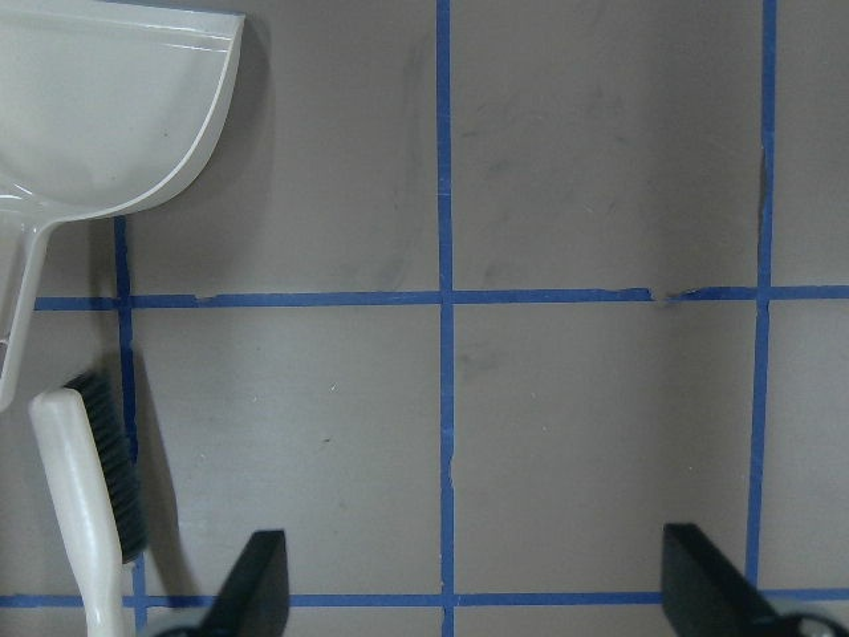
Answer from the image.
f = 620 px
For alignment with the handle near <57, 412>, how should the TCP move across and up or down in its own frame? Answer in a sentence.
Aligning the claw with the handle near <57, 412> in the gripper's own frame takes 26.3 centimetres left and 3.0 centimetres down.
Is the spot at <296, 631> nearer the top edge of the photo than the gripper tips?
No.
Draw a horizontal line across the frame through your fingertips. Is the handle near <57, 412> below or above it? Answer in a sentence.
The handle near <57, 412> appears above the fingertips in the frame.
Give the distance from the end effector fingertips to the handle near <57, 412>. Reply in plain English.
Straight-line range from the fingertips to the handle near <57, 412>: 36.3 centimetres.
